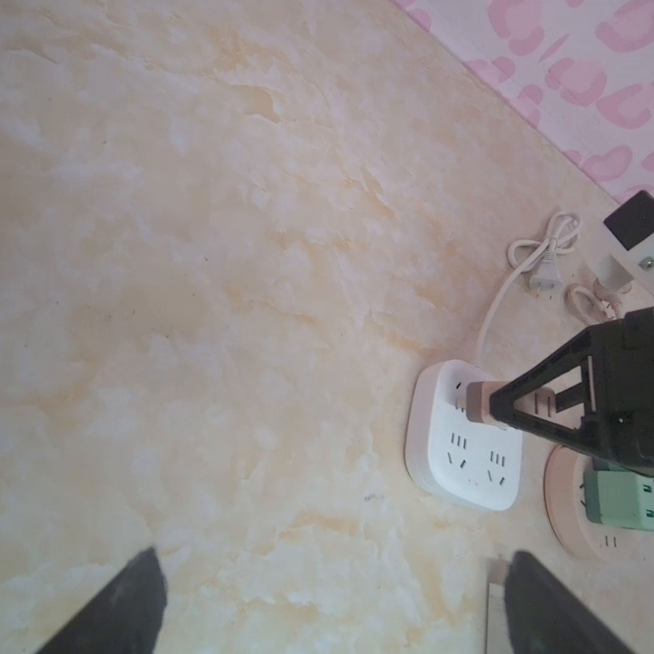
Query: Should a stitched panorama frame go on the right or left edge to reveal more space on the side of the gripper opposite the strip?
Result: left
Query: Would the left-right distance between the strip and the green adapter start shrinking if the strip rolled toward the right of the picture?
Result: yes
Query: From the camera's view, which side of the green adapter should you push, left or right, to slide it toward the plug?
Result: right
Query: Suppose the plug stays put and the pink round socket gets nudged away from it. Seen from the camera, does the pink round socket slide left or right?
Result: right
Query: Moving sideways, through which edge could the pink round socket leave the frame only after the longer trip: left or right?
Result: left
